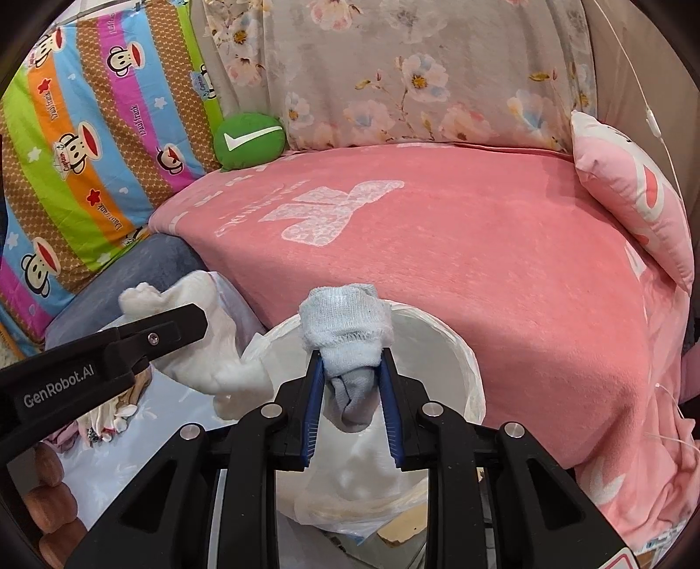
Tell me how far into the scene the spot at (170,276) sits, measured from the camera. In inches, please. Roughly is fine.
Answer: 28
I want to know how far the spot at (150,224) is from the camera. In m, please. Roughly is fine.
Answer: 0.90
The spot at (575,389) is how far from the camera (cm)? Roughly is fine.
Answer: 19
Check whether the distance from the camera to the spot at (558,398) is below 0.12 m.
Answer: no
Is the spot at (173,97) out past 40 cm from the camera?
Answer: yes
